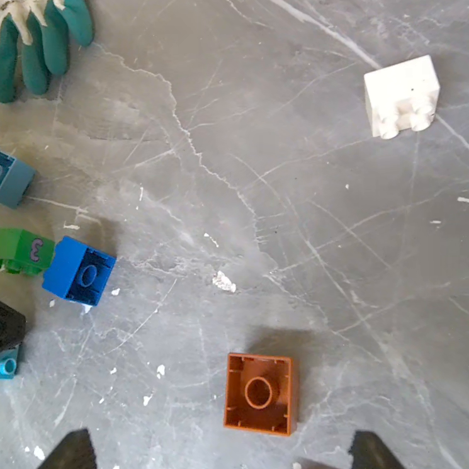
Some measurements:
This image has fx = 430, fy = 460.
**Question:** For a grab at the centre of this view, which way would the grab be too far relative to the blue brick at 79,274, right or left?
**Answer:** Right.

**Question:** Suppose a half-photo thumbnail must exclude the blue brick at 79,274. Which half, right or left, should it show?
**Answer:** Right.

